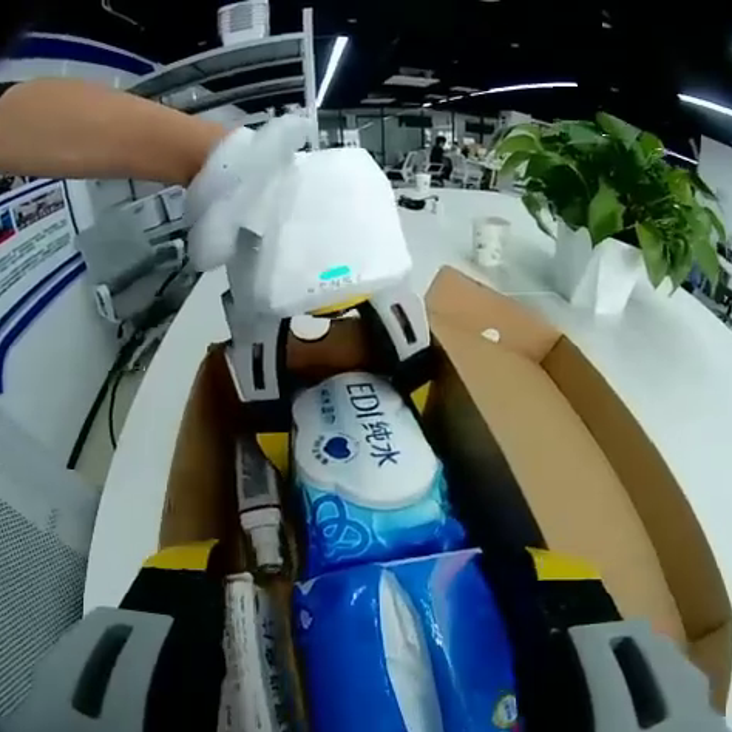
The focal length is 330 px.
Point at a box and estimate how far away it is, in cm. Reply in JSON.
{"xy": [532, 482], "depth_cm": 12.9}
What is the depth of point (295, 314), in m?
0.100
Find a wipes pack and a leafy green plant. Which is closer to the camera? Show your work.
Wipes pack: at (366, 467), depth ≈ 16.1 cm
Leafy green plant: at (599, 176), depth ≈ 25.5 cm
Compare the depths: 16.1 < 25.5
Closer: wipes pack
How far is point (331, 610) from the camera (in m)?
0.119
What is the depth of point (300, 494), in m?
0.166
